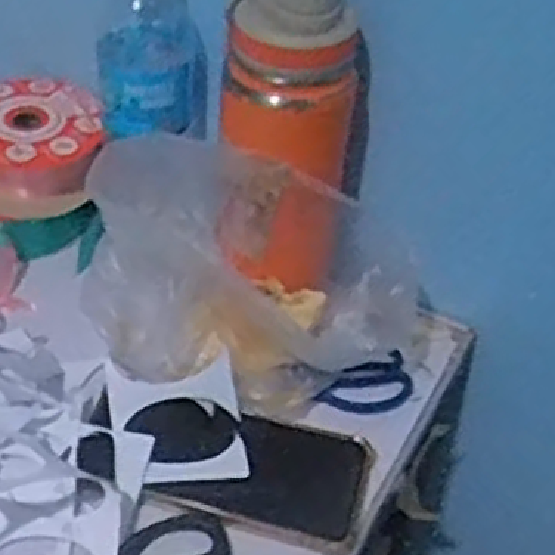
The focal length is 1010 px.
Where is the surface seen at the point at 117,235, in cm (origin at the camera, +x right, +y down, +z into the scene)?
(-9.7, -2.5, 60.3)

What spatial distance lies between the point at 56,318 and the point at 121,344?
67 mm

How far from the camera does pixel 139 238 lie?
607mm

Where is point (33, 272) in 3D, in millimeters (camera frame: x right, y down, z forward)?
(-175, -4, 709)

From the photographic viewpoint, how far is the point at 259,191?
0.614m

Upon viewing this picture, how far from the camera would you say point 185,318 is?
2.032 ft

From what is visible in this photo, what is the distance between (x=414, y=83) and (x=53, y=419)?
28.5 cm

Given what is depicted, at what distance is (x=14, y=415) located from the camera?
0.582m

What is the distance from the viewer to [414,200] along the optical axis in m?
0.657

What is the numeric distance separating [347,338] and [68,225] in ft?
0.758

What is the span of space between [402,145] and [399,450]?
18.6 cm

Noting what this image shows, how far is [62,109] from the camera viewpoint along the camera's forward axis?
71.8 centimetres

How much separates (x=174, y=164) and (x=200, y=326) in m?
0.100

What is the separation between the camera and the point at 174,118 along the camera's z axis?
26.35 inches

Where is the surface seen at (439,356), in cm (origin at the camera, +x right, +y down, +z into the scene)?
(10.6, 5.3, 67.8)

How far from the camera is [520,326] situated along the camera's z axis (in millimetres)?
672

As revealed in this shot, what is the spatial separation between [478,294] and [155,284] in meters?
0.213

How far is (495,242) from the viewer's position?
630 millimetres
